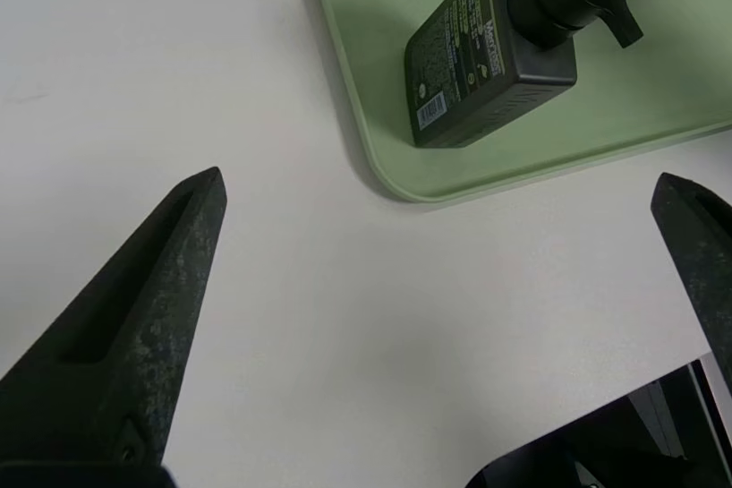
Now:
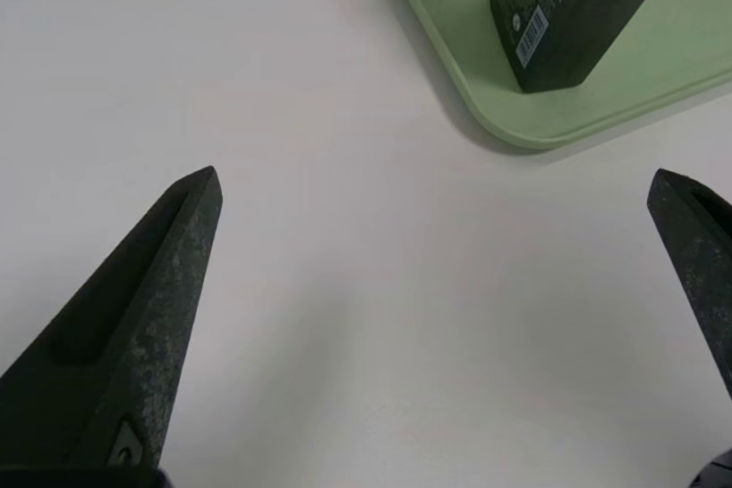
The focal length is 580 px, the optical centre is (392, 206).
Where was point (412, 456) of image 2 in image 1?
[268, 448]
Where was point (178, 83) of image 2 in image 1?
[99, 82]
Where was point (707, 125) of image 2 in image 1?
[553, 198]
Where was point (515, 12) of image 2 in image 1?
[423, 83]
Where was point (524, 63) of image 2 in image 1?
[421, 126]
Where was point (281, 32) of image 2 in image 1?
[207, 46]
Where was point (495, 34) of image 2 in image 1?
[402, 86]
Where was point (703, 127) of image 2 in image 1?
[550, 199]
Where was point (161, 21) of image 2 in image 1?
[87, 9]
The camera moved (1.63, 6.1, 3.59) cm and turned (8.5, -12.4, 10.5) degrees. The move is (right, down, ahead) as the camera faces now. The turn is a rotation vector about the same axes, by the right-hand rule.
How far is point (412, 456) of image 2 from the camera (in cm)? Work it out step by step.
Same point in image 1: (268, 448)
Lens distortion: small
With the camera's turn undone = (268, 448) rotated by (-8.5, 12.4, -10.5) degrees = (447, 560)
Disparity in y = 560 − 456 = 104 px
Pixels from centre = 560 − 206 = 354 px
Depth = (focal length × move down − pixels from centre × move ahead) ÷ disparity = (580 × 6.1 − 354 × 3.59) ÷ 104 = (3538 − 1270.86) ÷ 104 = 2267.14 ÷ 104 = 21.8 cm
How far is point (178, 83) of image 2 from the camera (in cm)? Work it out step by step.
Same point in image 1: (99, 82)
Lens distortion: small
With the camera's turn undone = (99, 82) rotated by (-8.5, 12.4, -10.5) degrees = (237, 215)
Disparity in y = 215 − 83 = 132 px
Pixels from centre = 215 − 206 = 9 px
Depth = (focal length × move down − pixels from centre × move ahead) ÷ disparity = (580 × 6.1 − 9 × 3.59) ÷ 132 = (3538 − 32.31) ÷ 132 = 3505.69 ÷ 132 = 26.6 cm
